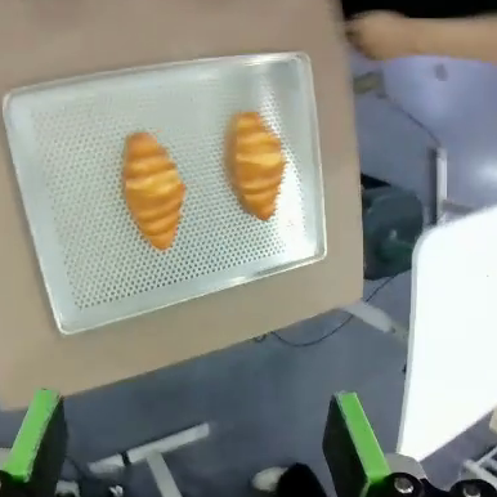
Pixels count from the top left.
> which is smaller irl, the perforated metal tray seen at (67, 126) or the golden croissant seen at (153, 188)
golden croissant
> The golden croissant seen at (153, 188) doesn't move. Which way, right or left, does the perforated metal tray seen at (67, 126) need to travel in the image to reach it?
right
